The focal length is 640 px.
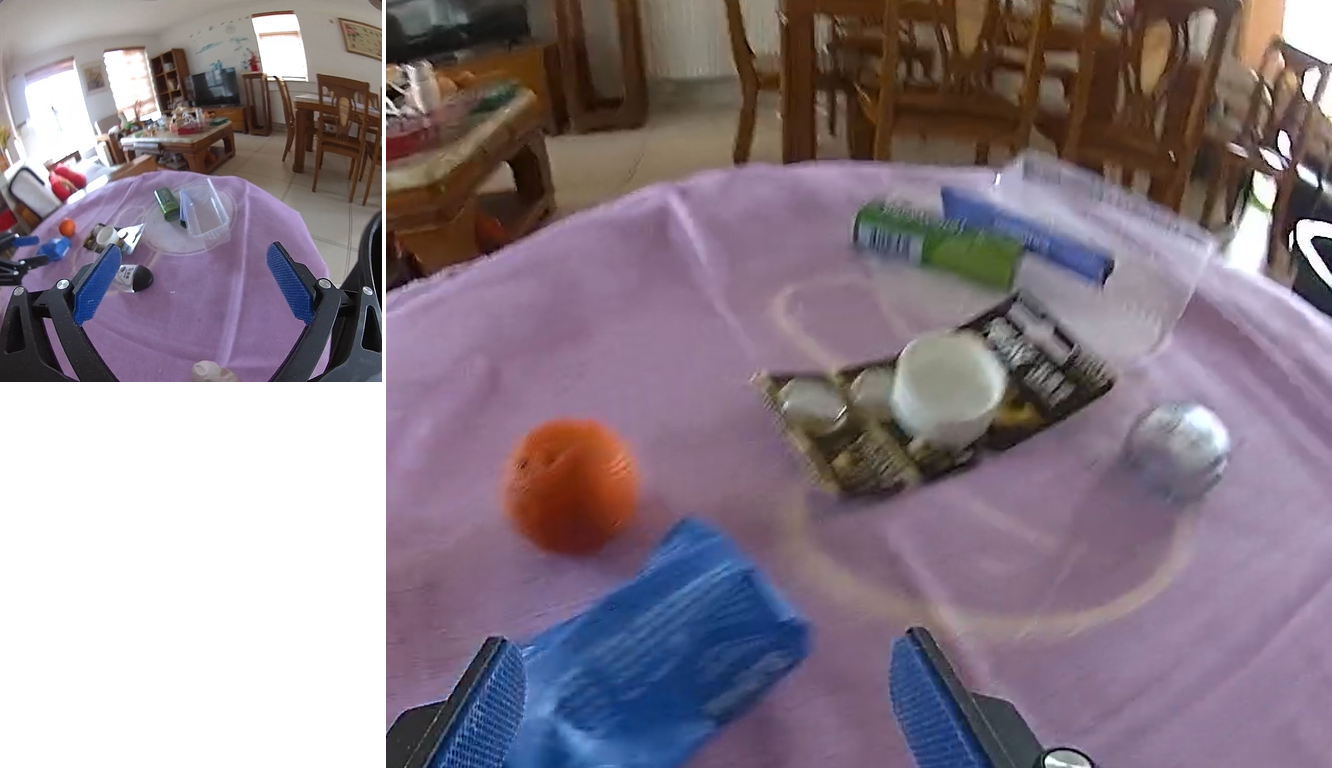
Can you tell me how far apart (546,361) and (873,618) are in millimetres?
154

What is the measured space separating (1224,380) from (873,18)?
67.25 inches

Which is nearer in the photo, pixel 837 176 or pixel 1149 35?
pixel 837 176

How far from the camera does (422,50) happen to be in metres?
2.558

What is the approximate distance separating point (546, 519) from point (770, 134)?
2717mm

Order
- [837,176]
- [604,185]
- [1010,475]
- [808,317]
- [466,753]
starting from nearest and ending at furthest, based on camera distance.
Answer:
[466,753], [1010,475], [808,317], [837,176], [604,185]

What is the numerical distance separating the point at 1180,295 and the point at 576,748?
13.28 inches

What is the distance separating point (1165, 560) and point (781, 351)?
154mm

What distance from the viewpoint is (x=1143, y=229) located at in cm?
36.3

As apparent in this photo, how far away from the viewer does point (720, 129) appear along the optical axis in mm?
2871

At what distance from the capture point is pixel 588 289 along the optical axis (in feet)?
0.854

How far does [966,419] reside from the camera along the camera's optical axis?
8.15 inches

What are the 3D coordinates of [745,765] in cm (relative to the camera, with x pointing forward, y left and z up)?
(12.1, 2.2, -8.2)

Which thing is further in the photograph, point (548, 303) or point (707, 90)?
point (707, 90)

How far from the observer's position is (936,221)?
300mm

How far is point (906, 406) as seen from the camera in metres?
0.210

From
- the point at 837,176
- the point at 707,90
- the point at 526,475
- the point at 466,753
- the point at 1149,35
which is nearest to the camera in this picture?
the point at 466,753

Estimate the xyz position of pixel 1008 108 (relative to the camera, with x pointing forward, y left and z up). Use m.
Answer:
(1.720, -0.461, 0.790)

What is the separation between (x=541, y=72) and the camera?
2.623 metres

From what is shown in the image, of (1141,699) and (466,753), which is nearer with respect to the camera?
(466,753)

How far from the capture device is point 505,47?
2.611 metres

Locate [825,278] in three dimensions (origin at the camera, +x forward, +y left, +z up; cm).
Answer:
(28.4, 1.4, 4.7)

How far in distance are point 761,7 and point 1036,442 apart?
3.515 m
